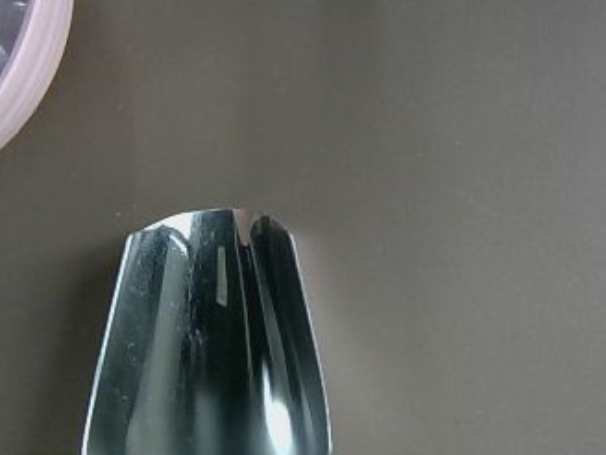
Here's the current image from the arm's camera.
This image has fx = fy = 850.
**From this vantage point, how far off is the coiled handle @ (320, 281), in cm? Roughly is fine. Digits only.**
not in view

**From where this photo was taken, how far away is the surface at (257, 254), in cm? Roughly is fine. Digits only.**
36

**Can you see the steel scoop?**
yes

